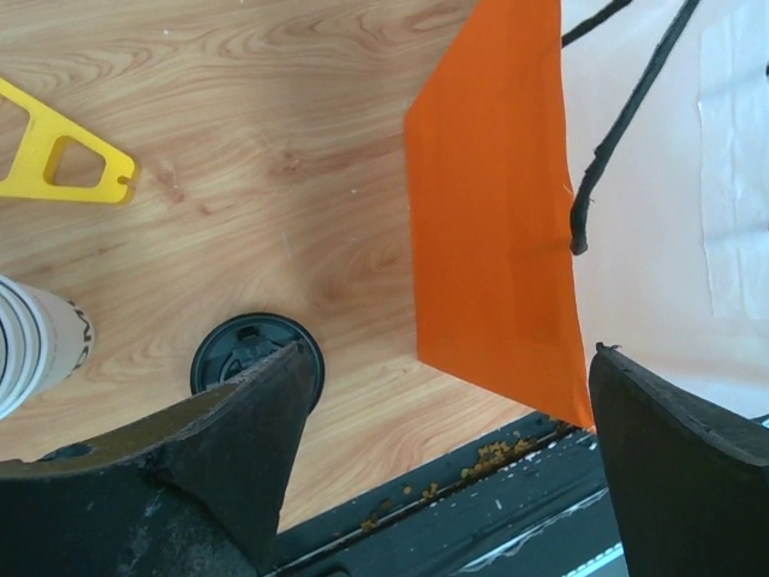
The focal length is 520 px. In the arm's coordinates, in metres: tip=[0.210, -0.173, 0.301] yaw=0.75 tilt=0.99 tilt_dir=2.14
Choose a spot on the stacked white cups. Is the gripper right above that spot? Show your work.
Stacked white cups: pixel (1, 354)
Going straight down, the gripper lands at: (353, 339)
Error right in the image: about -0.173 m
Error up in the image: about -0.007 m
Image right, in the arm's axes = (cos(yaw), sin(yaw)) = (cos(0.75), sin(0.75)) = (0.732, 0.682)
Image up, in the arm's axes = (-sin(yaw), cos(yaw)) = (-0.682, 0.732)
Move = error right * image right + error up * image up = -0.173 * (0.732, 0.682) + (-0.007) * (-0.682, 0.732) = (-0.122, -0.123) m
New position = tip + move = (0.210, -0.173) + (-0.122, -0.123) = (0.088, -0.296) m
Distance to move = sqrt((-0.122)^2 + (-0.123)^2) = 0.173 m
Lined up (within 0.02 m)? 0.173 >= 0.02, so no
